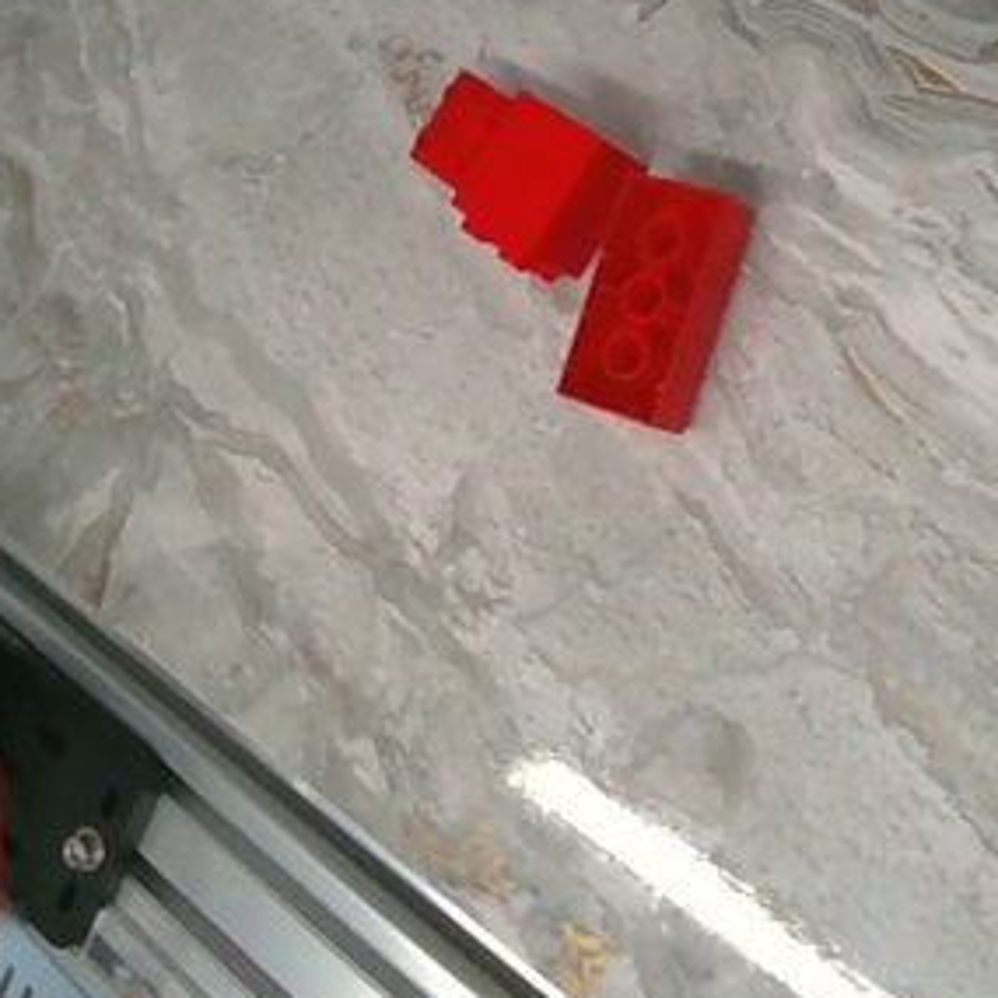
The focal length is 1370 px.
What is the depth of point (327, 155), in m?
0.458
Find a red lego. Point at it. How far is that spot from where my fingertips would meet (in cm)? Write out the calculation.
Where the fingertips would meet: at (513, 838), depth ≈ 9.3 cm
Red lego: at (653, 309), depth ≈ 36.8 cm
Ahead = object depth - fingertip depth = 36.8 - 9.3 = 27.5 cm
Right of the fingertips ≈ 4.0 cm
Down from the fingertips ≈ -3.8 cm
Distance = sqrt(ahead^2 + right^2 + down^2) = sqrt(27.5^2 + 4.0^2 + (-3.8)^2) = 28.0 cm
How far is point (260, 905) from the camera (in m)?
0.417
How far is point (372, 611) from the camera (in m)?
0.414
